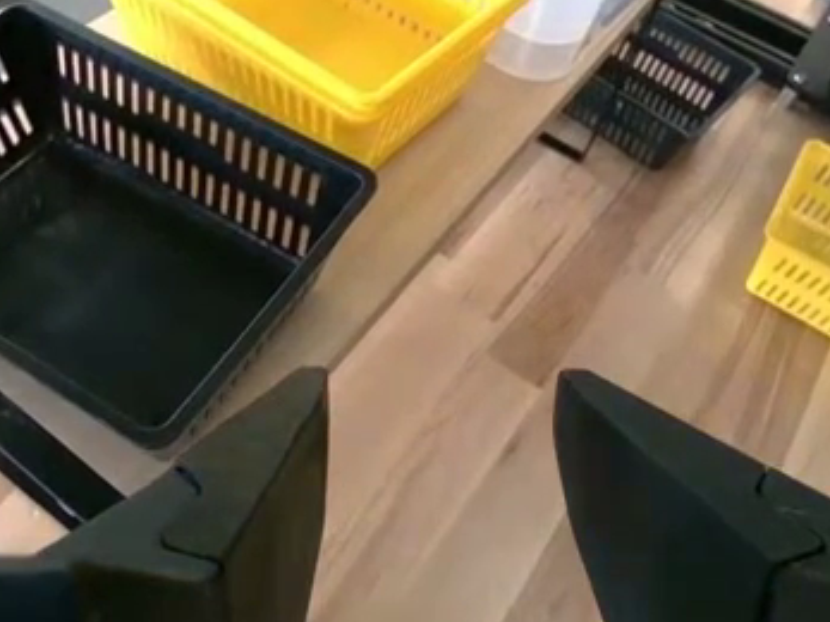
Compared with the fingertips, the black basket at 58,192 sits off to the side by 13.8 cm left.
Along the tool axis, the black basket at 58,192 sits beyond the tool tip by 19.6 cm.
